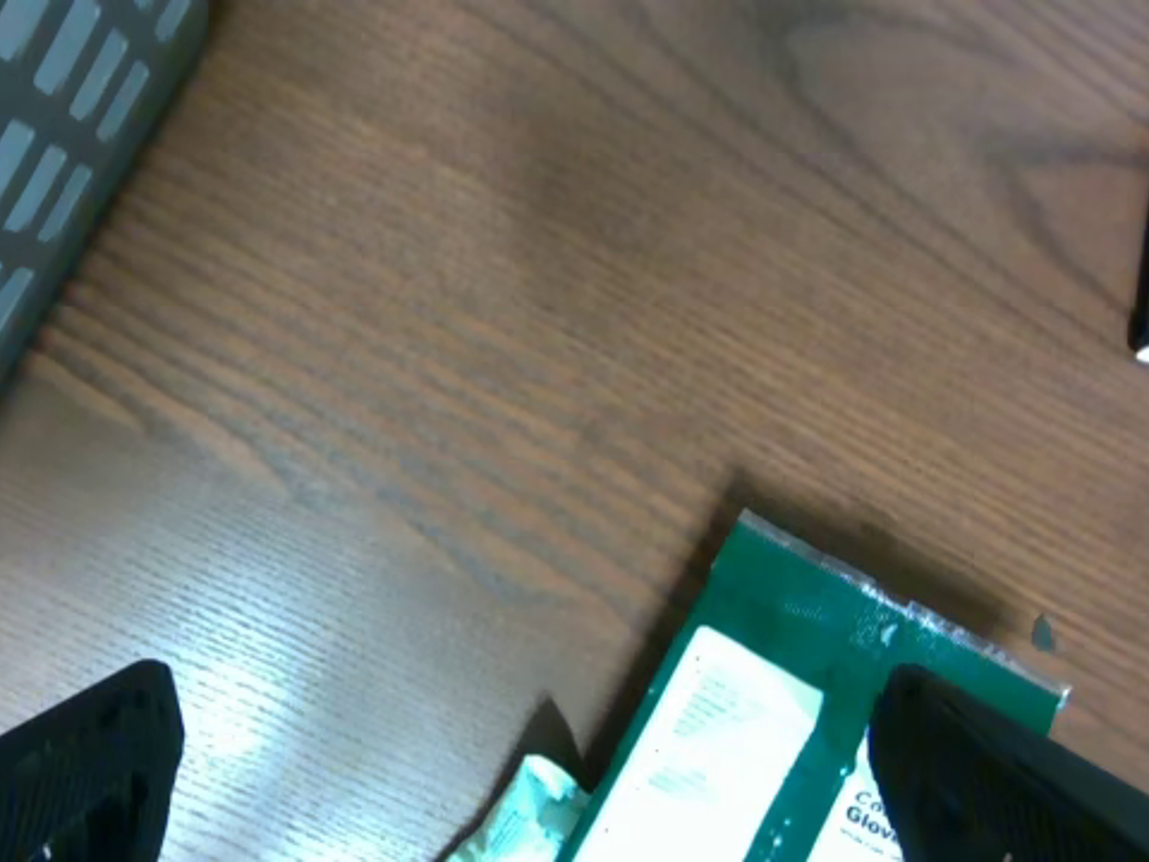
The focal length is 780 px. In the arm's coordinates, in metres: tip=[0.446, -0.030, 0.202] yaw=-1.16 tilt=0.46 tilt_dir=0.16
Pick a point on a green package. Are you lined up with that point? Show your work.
Green package: pixel (740, 781)
Going straight down, the gripper lands at: (452, 511)
Error right in the image ≈ 0.101 m
Error up in the image ≈ -0.093 m
Image right, in the arm's axes = (cos(yaw), sin(yaw)) = (cos(-1.16), sin(-1.16)) = (0.399, -0.917)
Image up, in the arm's axes = (-sin(yaw), cos(yaw)) = (0.917, 0.399)
Move = error right × image right + error up × image up = 0.101 × (0.399, -0.917) + (-0.093) × (0.917, 0.399) = (-0.045, -0.130) m
New position = tip + move = (0.446, -0.030) + (-0.045, -0.130) = (0.401, -0.160) m
Length of the move = √((-0.045)² + (-0.130)²) = 0.138 m
Lined up (within 0.02 m)? 0.138 ≥ 0.02, so no
